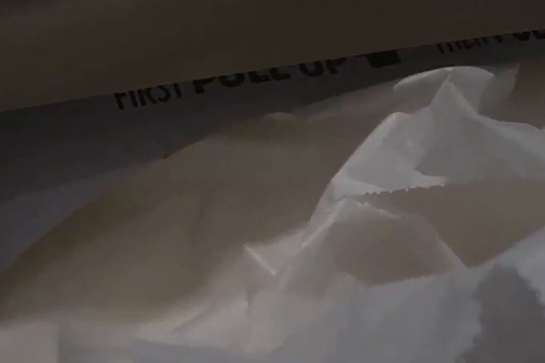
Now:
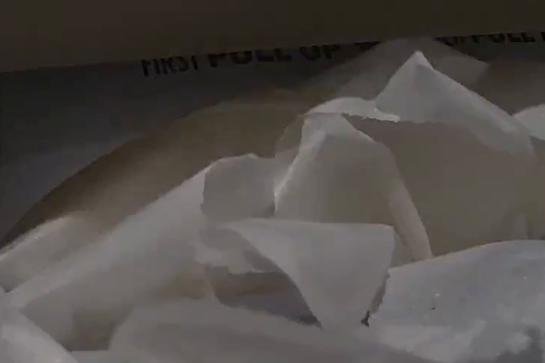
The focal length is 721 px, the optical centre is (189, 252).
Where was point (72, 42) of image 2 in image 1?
[16, 77]
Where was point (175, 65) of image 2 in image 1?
[142, 96]
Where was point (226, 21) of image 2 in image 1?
[196, 40]
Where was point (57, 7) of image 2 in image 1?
out of view
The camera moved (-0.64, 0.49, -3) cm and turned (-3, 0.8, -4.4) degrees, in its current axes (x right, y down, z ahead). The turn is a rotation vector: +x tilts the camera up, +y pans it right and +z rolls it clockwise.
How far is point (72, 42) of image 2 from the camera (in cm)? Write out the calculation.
In image 1: (16, 77)
Lens distortion: small
Without the rotation = (16, 77) rotated by (3, -0.8, 4.4) degrees = (18, 22)
Disparity in x = 18 - 72 = -54 px
Pixels from centre = 18 - 189 = -171 px
Depth = (focal length * move right - pixels from centre * move ahead) / disparity = (721 * (-0.64) - (-171) * (-3)) / (-54) = (-461.44 - 513) / (-54) = -974.44 / (-54) = 18.0 cm
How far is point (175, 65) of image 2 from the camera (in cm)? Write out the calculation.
In image 1: (142, 96)
Lens distortion: small
Without the rotation = (142, 96) rotated by (3, -0.8, 4.4) degrees = (145, 52)
Disparity in x = 145 - 175 = -30 px
Pixels from centre = 145 - 189 = -44 px
Depth = (focal length * move right - pixels from centre * move ahead) / disparity = (721 * (-0.64) - (-44) * (-3)) / (-30) = (-461.44 - 132) / (-30) = -593.44 / (-30) = 19.8 cm
